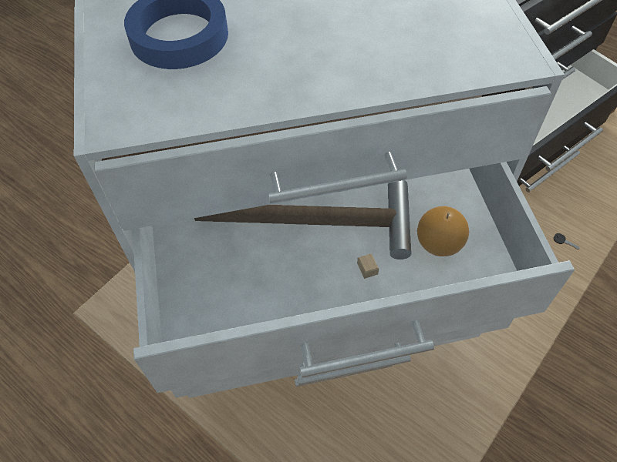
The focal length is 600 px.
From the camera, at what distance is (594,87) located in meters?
1.304

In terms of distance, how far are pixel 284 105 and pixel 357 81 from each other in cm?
8.1

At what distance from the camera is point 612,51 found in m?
2.426

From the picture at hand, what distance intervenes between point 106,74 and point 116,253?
1389 mm

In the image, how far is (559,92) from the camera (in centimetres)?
129.8

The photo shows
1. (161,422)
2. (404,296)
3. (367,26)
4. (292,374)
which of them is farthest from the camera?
(161,422)

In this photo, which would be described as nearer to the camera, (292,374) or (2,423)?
(292,374)

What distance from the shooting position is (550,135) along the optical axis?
113.2 centimetres

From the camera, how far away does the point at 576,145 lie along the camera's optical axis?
115.8 centimetres

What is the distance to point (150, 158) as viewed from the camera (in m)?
0.572

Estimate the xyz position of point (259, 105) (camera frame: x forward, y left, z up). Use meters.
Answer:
(0.592, 0.049, 0.124)

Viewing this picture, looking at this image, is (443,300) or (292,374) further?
(292,374)

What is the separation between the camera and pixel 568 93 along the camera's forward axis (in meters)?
1.295

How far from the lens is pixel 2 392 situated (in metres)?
1.679

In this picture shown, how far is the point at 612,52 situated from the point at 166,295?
2.340m

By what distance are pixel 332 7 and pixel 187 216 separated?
0.288m

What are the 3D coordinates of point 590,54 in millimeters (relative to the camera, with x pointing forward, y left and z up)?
(1288, -609, 382)

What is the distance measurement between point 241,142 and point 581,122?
33.82 inches

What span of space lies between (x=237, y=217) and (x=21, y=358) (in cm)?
127.3

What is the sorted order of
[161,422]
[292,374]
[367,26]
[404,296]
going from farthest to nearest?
[161,422] → [292,374] → [367,26] → [404,296]

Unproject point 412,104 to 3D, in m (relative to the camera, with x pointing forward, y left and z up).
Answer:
(0.599, -0.104, 0.127)

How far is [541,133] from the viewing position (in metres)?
1.232
